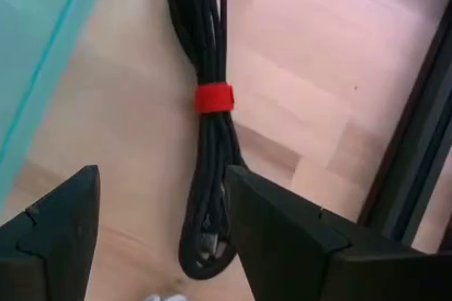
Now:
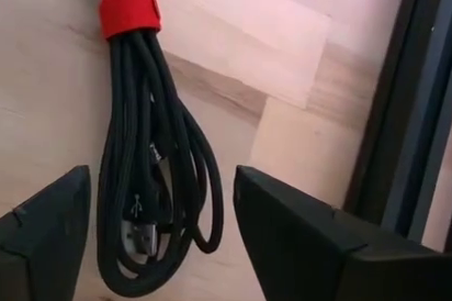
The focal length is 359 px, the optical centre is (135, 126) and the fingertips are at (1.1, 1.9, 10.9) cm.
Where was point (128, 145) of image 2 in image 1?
[208, 185]
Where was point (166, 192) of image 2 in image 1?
[225, 215]
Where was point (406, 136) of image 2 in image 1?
[398, 197]
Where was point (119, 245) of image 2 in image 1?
[195, 246]
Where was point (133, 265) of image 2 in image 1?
[200, 259]
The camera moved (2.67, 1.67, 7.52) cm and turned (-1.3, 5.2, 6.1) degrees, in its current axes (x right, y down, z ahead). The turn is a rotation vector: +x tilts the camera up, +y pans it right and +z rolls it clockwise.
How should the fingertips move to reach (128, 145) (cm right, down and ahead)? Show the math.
Same point in image 1: (208, 185)
Lens distortion: small
Without the rotation = (208, 185) rotated by (1.3, -5.2, -6.1) degrees = (180, 170)
Shift in x = 180 - 128 = 52 px
Pixels from centre = 180 - 135 = 45 px
Depth = (focal length * move right - pixels from centre * move ahead) / shift = (359 * 2.67 - 45 * 7.52) / 52 = (958.53 - 338.4) / 52 = 620.13 / 52 = 11.9 cm
Right of the camera = (x - centre x) * depth / focal length = (128 - 135) * 11.9 / 359 = -0.2 cm
Down from the camera = (y - centre y) * depth / focal length = (145 - 126) * 11.9 / 359 = 0.6 cm
Offset = (right, down, depth) - fingertips = (-0.2, 0.6, 11.9) - (1.1, 1.9, 10.9) = (-1.3, -1.3, 1.0) cm
Is that point where the fingertips would close? maybe
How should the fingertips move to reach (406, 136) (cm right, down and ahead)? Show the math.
Same point in image 1: (398, 197)
Lens distortion: small
Without the rotation = (398, 197) rotated by (1.3, -5.2, -6.1) degrees = (355, 160)
Shift in x = 355 - 406 = -51 px
Pixels from centre = 355 - 135 = 220 px
Depth = (focal length * move right - pixels from centre * move ahead) / shift = (359 * 2.67 - 220 * 7.52) / (-51) = (958.53 - 1654.4) / (-51) = -695.87 / (-51) = 13.6 cm
Right of the camera = (x - centre x) * depth / focal length = (406 - 135) * 13.6 / 359 = 10.3 cm
Down from the camera = (y - centre y) * depth / focal length = (136 - 126) * 13.6 / 359 = 0.4 cm
Offset = (right, down, depth) - fingertips = (10.3, 0.4, 13.6) - (1.1, 1.9, 10.9) = (9.2, -1.5, 2.7) cm
Is that point where the fingertips would close? no
